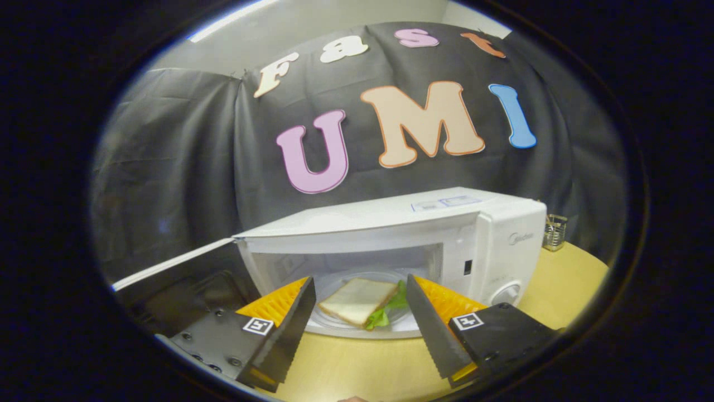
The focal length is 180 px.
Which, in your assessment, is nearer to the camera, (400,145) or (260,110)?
(400,145)

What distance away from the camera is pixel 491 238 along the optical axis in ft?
0.42

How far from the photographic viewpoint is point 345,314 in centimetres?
25.0

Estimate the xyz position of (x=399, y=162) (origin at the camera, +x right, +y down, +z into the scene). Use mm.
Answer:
(127, -150, 523)

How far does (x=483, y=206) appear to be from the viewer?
6.93 inches

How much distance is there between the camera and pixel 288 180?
650mm

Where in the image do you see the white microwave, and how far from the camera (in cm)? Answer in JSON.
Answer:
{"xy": [502, 234], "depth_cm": 12.2}

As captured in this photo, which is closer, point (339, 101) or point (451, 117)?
point (451, 117)

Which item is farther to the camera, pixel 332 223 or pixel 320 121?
pixel 320 121

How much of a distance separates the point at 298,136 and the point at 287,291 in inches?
25.27

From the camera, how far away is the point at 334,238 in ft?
0.65

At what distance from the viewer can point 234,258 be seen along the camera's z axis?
20.6 cm

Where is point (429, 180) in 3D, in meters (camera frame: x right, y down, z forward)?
(0.217, -0.087, 0.510)

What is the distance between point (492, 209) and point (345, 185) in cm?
48.0

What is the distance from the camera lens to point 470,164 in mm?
465

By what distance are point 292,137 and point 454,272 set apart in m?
0.70

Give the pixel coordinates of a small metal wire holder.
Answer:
(554, 231)

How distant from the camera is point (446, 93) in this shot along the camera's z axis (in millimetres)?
434

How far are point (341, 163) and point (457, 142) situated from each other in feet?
1.28
